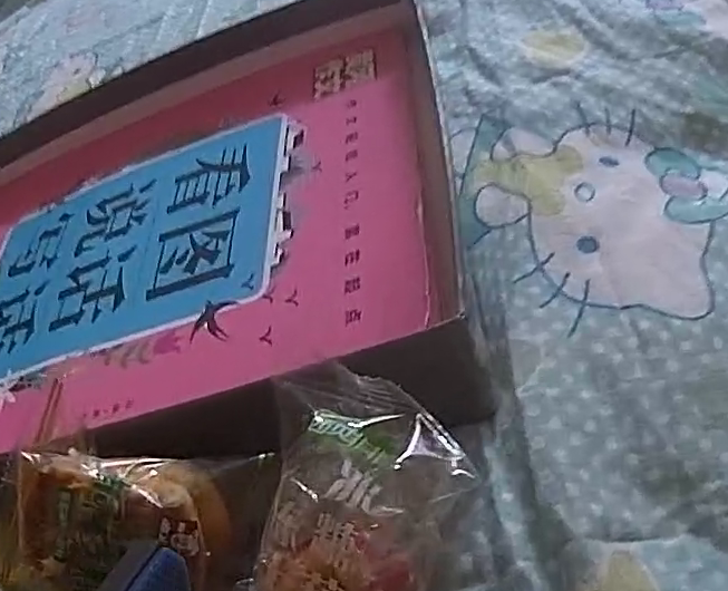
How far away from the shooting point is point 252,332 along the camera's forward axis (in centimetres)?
21.7

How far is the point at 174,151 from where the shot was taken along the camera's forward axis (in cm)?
31.6

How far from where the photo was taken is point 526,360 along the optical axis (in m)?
0.17

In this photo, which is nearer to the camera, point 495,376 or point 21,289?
point 495,376

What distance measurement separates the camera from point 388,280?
0.21 meters

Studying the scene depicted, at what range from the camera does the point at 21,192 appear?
0.36 meters

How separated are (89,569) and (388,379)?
88 mm

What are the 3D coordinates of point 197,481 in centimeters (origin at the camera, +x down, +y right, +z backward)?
(4.3, -4.0, -15.5)

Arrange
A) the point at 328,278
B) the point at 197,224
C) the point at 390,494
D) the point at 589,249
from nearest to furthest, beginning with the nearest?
the point at 390,494 → the point at 589,249 → the point at 328,278 → the point at 197,224

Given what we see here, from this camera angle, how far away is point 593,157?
0.742ft

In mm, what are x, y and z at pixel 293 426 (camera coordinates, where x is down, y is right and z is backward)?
(30, -16, -155)

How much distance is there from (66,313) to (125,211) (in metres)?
0.06

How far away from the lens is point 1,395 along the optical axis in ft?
0.82

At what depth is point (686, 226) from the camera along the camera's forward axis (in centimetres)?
19.3

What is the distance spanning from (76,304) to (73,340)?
0.02 m

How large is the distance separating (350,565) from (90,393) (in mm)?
139

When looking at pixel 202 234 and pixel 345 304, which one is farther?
pixel 202 234
